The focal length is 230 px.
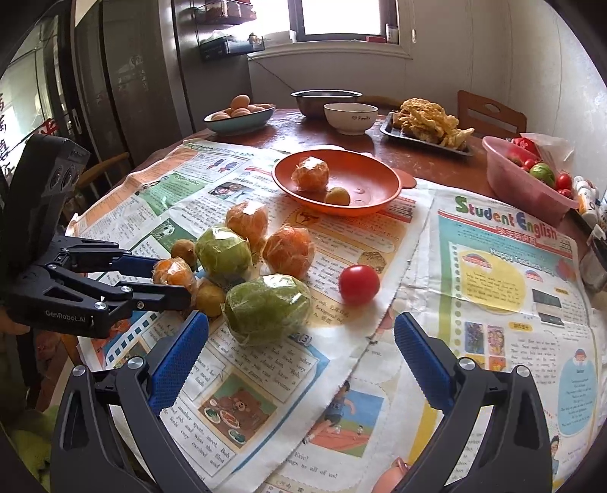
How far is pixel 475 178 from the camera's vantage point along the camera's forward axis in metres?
0.302

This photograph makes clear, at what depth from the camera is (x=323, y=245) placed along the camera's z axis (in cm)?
20.7

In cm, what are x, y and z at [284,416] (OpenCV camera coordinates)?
(-0.9, 9.7, 11.1)

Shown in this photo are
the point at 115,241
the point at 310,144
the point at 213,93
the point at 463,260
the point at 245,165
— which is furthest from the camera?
the point at 213,93

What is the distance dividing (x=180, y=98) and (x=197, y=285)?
0.899m

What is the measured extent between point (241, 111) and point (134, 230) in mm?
374

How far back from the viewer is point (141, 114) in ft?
2.439

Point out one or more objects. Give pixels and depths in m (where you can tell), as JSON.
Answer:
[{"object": "wrapped green fruit", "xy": [267, 308], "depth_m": 0.122}, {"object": "bowl", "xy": [242, 121], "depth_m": 0.454}, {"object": "newspapers", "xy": [493, 303], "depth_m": 0.145}, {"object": "orange plate", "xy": [379, 197]}]

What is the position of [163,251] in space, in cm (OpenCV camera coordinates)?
(-14.7, 0.1, 22.0)

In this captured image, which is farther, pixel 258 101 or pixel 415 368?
pixel 258 101

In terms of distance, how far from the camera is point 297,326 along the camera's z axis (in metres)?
0.134

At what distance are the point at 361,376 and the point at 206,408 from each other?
3.92 inches

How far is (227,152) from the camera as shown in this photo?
0.395 m

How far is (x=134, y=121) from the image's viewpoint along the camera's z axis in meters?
0.778

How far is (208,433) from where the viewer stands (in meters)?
0.101

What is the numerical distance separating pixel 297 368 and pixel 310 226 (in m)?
0.135

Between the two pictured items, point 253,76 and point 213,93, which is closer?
point 213,93

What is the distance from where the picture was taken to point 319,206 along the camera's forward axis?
213mm
